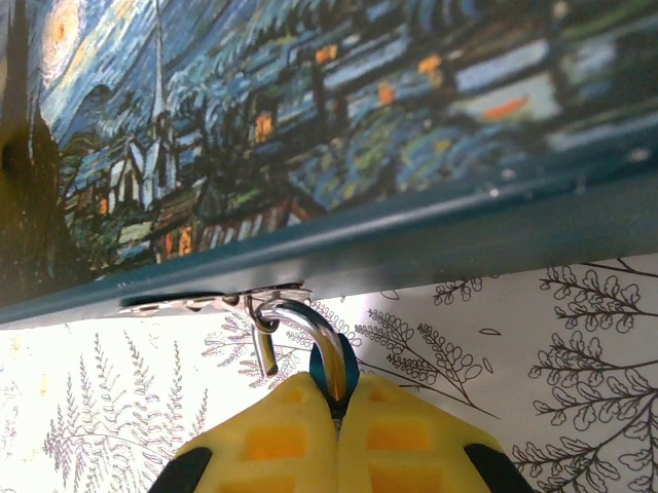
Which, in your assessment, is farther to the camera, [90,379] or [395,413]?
[90,379]

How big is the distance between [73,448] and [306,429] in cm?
21.1

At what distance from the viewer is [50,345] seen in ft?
0.807

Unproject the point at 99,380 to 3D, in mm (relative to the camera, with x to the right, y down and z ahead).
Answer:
(-121, 70, 206)

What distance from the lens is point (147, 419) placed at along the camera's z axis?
0.580 feet

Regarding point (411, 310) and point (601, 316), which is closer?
point (601, 316)

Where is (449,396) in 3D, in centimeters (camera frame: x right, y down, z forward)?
(3.0, 3.8, 10.1)

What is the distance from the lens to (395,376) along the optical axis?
0.111m

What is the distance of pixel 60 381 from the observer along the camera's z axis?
0.761 ft

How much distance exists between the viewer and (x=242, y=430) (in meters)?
0.068

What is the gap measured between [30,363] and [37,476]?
0.227ft

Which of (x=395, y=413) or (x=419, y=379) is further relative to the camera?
(x=419, y=379)

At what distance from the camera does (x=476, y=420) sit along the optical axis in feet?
0.318

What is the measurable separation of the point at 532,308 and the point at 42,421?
28.0cm

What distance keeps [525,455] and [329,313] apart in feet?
0.208

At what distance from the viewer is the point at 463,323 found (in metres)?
0.102

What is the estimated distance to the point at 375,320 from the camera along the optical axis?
0.382ft

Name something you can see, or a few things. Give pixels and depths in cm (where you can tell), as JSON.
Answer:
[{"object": "shackle", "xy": [308, 327], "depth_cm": 8.5}, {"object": "box", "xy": [308, 123]}, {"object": "padlock", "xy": [336, 372], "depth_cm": 8.5}, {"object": "table", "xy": [576, 339], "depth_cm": 8.7}, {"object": "metal latch", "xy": [195, 303]}]
